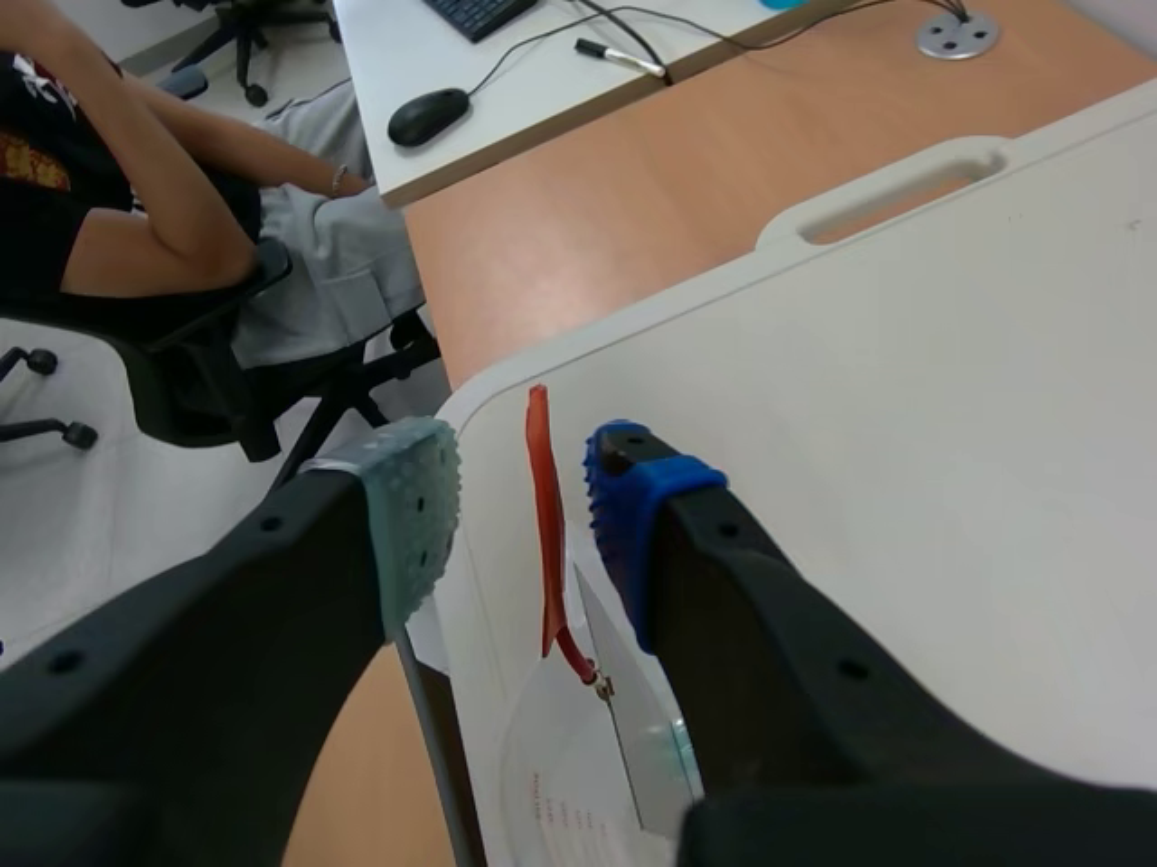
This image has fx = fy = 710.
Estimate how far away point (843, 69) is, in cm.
70.9
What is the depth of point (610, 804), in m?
0.245
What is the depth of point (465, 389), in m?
0.350
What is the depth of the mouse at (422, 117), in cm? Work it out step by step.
Actual span ≈ 10.4 cm
Endpoints: (390, 139), (464, 90)
Apparent span = √((464 − 390)² + (139 − 90)²) = 89 px
Depth = focal length × actual span / apparent span = 710 × 10.4 / 89 = 83.0 cm
